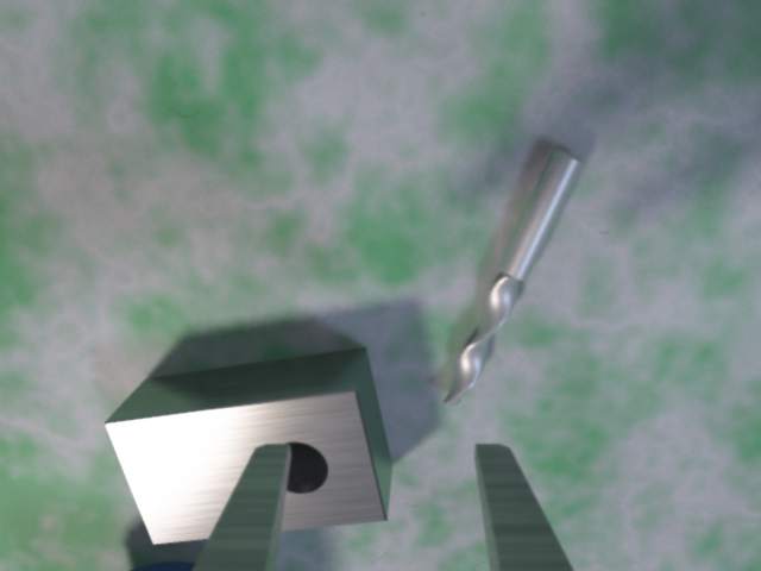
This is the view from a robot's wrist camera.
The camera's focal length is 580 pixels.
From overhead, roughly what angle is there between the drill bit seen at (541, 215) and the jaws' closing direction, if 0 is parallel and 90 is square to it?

roughly 70°

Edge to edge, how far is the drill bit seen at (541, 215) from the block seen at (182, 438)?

roughly 0.8 in

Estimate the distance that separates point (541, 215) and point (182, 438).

roughly 4.5 in

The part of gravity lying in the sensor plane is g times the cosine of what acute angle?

roughly 70°

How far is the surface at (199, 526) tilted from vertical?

roughly 90°

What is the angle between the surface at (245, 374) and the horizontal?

roughly 90°

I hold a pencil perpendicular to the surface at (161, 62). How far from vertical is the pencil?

roughly 0°

